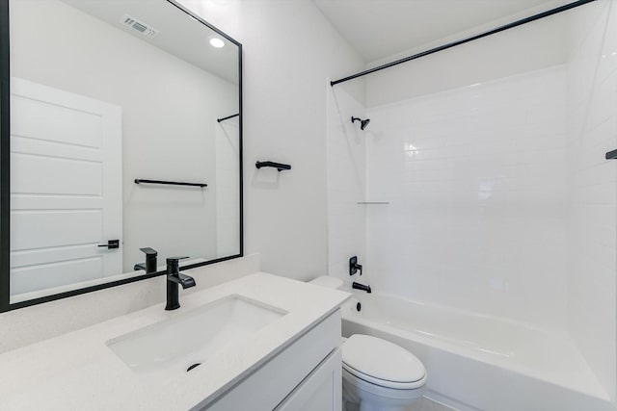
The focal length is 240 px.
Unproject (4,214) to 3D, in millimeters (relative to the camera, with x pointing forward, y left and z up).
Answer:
(626, 779, -22)

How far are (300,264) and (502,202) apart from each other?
167 cm

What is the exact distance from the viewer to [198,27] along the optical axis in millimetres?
1085

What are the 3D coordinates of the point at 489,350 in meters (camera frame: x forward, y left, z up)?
(1.84, -1.36, -1.10)

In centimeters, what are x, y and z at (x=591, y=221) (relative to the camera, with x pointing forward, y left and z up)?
(136, -158, -9)

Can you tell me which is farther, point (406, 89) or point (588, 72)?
point (406, 89)

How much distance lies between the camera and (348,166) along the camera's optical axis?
222 cm

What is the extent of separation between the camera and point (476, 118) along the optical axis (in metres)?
2.02

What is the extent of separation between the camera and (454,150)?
2104 mm

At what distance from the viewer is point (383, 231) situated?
243cm

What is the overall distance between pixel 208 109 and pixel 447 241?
2098 millimetres

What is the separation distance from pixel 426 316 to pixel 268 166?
1886 millimetres

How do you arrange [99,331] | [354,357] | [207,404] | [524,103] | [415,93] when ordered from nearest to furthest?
[207,404] < [99,331] < [354,357] < [524,103] < [415,93]

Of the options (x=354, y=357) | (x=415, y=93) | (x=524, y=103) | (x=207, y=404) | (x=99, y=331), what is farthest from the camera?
(x=415, y=93)

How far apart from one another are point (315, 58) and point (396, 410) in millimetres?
2242

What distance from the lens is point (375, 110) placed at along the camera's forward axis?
2479 millimetres

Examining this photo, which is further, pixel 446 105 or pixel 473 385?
pixel 446 105

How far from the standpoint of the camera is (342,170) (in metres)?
2.14

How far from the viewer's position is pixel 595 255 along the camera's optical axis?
131 cm

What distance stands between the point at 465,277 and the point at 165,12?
2578mm

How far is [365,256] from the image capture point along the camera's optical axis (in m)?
2.51

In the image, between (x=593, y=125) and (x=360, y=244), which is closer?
(x=593, y=125)

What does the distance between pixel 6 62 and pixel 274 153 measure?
39.8 inches
